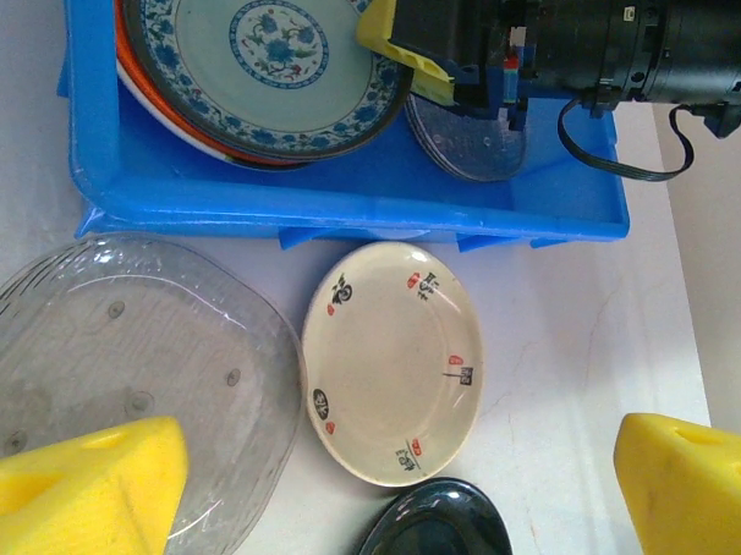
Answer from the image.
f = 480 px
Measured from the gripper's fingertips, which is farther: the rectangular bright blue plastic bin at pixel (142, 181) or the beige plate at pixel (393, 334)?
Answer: beige plate
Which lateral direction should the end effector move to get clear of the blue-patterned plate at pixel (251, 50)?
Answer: right
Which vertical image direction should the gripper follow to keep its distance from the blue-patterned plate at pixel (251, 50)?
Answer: down
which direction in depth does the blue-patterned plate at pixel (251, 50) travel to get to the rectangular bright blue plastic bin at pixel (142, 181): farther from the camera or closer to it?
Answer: closer
